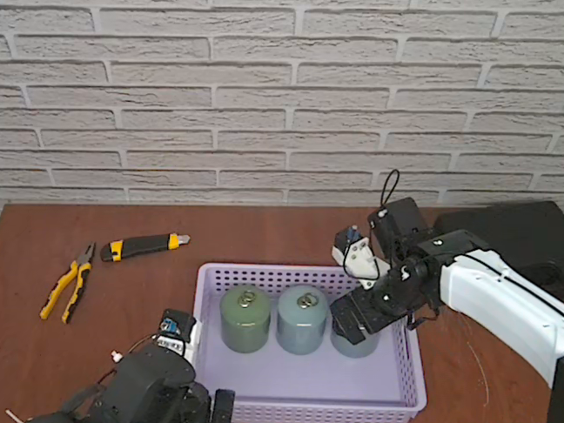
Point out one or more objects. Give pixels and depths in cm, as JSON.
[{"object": "yellow black utility knife", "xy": [113, 252], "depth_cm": 113.9}, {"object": "yellow black pliers", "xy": [76, 277], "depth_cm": 109.9}]
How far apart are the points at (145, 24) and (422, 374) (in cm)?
67.6
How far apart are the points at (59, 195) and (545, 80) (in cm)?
90.9
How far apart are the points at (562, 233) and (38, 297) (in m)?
0.93
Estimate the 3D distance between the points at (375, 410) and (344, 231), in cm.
25.8
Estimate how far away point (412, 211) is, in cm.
77.8
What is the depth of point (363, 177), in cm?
121.6
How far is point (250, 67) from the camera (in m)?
1.04
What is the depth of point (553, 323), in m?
0.57
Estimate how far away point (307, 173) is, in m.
1.21
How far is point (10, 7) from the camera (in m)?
0.95
